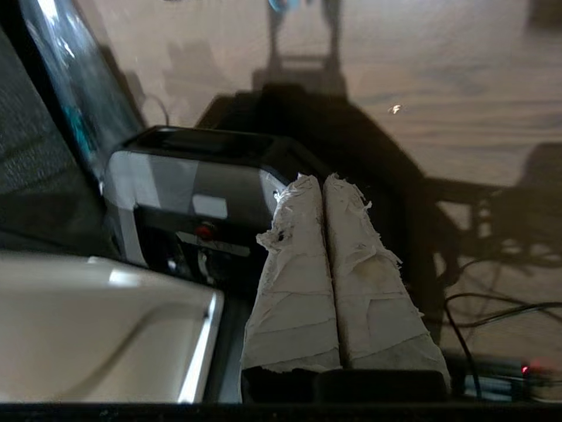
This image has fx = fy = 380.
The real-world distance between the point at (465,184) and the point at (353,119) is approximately 0.21 m.
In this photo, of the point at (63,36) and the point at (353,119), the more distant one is the point at (63,36).
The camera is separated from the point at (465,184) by 0.60 m.
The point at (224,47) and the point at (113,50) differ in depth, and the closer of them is the point at (224,47).
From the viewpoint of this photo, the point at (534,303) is 0.69 m away.
